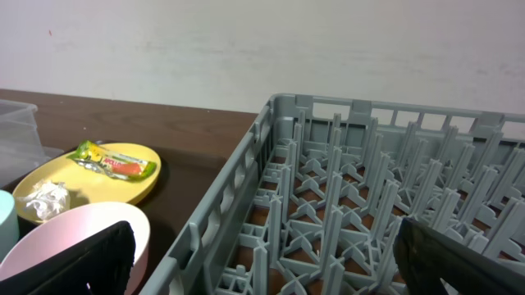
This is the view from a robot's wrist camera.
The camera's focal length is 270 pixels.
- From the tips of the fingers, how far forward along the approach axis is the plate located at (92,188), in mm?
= 248
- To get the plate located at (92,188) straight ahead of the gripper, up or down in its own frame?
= down
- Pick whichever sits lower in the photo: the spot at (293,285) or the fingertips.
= the spot at (293,285)
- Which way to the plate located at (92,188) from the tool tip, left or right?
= left
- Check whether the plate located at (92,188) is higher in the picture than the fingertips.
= yes
